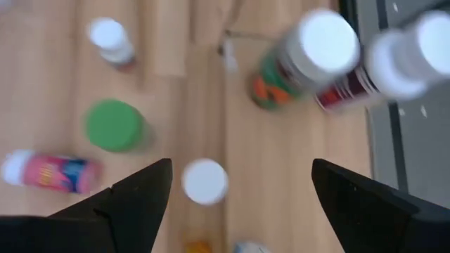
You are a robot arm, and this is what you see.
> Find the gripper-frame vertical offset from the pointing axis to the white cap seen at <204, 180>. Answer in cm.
7.6 centimeters down
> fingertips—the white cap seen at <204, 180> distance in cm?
about 13.2 centimeters
